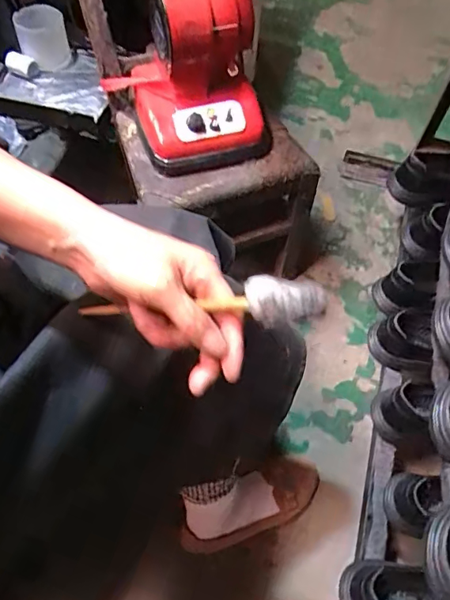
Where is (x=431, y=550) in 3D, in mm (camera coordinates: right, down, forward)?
(164, 199, 390)

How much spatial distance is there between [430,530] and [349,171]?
87.3 cm

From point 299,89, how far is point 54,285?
3.202 feet

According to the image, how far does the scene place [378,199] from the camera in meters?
1.09

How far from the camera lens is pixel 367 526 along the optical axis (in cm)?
70.3

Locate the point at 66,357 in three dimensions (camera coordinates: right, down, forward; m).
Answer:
(-0.136, 0.049, 0.419)

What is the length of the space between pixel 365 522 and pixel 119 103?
767mm

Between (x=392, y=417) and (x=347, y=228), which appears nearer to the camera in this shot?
(x=392, y=417)

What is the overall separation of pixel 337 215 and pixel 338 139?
0.708 feet

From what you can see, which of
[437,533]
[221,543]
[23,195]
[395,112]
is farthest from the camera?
[395,112]

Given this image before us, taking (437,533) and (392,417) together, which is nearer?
(437,533)

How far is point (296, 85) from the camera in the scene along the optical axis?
4.075ft

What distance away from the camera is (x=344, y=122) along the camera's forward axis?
1.20 metres

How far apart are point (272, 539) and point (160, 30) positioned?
77.5cm

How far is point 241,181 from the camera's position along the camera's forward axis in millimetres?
751

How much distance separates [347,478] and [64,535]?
0.46 metres

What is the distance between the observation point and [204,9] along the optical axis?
65.8 centimetres

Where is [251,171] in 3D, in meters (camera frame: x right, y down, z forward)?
(0.041, -0.198, 0.762)

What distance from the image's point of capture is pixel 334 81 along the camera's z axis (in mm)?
1223

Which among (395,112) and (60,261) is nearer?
(60,261)

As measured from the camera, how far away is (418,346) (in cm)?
76.3

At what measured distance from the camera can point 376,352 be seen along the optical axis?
0.80m

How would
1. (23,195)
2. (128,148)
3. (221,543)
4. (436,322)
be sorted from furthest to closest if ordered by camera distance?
(128,148)
(221,543)
(436,322)
(23,195)
